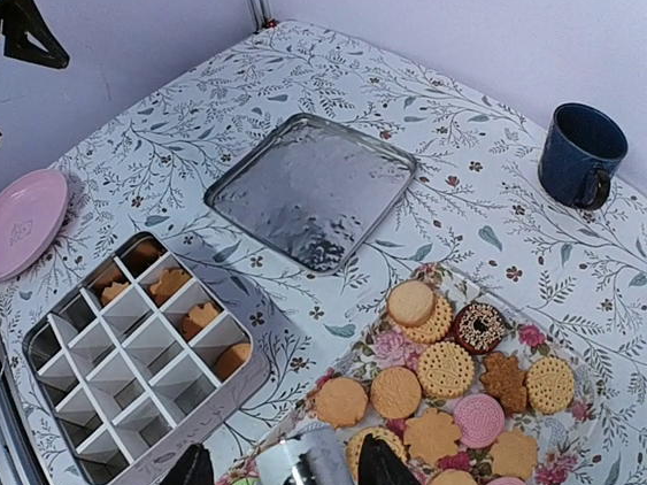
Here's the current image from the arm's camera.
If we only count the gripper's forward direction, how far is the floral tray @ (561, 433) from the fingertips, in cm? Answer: around 9.3 centimeters
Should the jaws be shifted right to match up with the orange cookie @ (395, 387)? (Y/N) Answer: Y
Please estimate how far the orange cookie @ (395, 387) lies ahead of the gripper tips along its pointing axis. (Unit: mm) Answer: around 155 millimeters
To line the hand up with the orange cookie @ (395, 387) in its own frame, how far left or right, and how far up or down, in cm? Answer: right by 9.0 centimeters / down by 12.7 centimeters
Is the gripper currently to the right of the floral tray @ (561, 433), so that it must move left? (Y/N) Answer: N
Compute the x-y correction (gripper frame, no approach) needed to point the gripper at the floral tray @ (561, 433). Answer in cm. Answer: right by 22.7 centimeters / down by 14.4 centimeters
